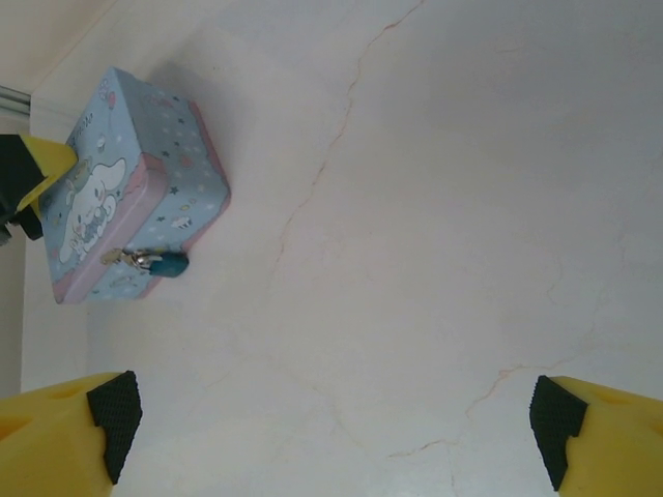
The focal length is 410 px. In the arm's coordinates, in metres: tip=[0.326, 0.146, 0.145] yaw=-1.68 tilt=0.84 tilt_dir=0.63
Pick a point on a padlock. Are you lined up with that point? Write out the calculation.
Padlock: pixel (172, 265)
Where the gripper would land if lowered straight down: (497, 342)
Offset right in the image ≈ -0.257 m
Offset up in the image ≈ 0.047 m
Image right, in the arm's axes = (cos(yaw), sin(yaw)) = (cos(-1.68), sin(-1.68)) = (-0.109, -0.994)
Image up, in the arm's axes = (-sin(yaw), cos(yaw)) = (0.994, -0.109)
Move = offset right · image right + offset up · image up = -0.257 · (-0.109, -0.994) + 0.047 · (0.994, -0.109) = (0.075, 0.250) m
Goal = tip + move = (0.326, 0.146) + (0.075, 0.250) = (0.401, 0.396) m
Distance to move = √(0.075² + 0.250²) = 0.261 m
Lined up (within 0.02 m)? 0.261 ≥ 0.02, so no
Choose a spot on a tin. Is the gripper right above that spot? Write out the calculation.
Tin: pixel (130, 186)
Where the gripper would land if lowered straight down: (497, 342)
Offset right in the image ≈ -0.223 m
Offset up in the image ≈ 0.098 m
Image right, in the arm's axes = (cos(yaw), sin(yaw)) = (cos(-1.68), sin(-1.68)) = (-0.109, -0.994)
Image up, in the arm's axes = (-sin(yaw), cos(yaw)) = (0.994, -0.109)
Move = offset right · image right + offset up · image up = -0.223 · (-0.109, -0.994) + 0.098 · (0.994, -0.109) = (0.122, 0.211) m
Goal = tip + move = (0.326, 0.146) + (0.122, 0.211) = (0.448, 0.357) m
Distance to move = √(0.122² + 0.211²) = 0.244 m
Lined up (within 0.02 m)? 0.244 ≥ 0.02, so no
